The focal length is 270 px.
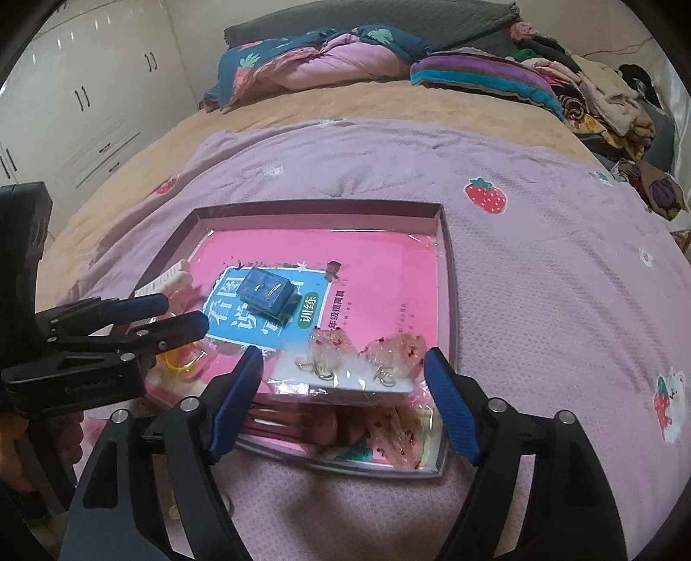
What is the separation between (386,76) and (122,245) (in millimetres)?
1160

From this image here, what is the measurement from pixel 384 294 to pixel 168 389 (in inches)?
8.40

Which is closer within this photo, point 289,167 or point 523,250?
point 523,250

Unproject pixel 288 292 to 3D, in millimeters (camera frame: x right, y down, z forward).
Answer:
(-45, 8, 214)

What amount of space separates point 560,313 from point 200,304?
34.5cm

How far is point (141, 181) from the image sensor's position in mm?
619

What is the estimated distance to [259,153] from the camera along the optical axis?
0.444 metres

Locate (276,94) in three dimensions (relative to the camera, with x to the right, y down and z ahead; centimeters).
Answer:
(-31.3, -88.2, 98.0)

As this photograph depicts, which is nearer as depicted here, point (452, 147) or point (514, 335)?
point (514, 335)

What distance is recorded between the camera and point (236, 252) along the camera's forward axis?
286 millimetres

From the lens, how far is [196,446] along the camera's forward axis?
52mm

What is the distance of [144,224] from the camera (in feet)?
1.142

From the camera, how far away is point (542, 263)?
8.34 inches

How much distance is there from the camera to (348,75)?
2.876ft

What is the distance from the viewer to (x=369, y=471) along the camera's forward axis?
4.53 inches

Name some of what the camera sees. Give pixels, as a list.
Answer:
- bagged earrings (370,355)

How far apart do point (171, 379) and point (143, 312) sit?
0.227 ft

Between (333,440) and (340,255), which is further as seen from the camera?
(340,255)
